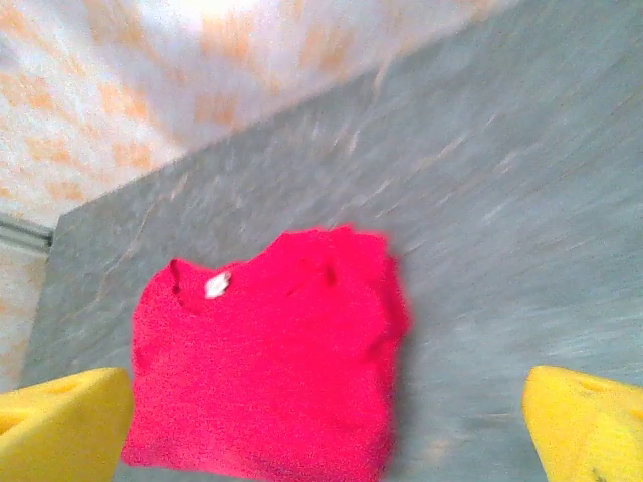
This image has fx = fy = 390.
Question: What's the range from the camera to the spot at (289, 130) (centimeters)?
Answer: roughly 42.0 centimeters

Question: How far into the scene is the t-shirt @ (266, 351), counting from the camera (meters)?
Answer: roughly 0.291 meters

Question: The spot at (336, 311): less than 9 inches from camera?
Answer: no

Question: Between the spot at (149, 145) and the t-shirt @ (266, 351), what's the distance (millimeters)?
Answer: roughly 328 millimeters

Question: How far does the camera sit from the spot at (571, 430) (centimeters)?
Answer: roughly 7.7 centimeters

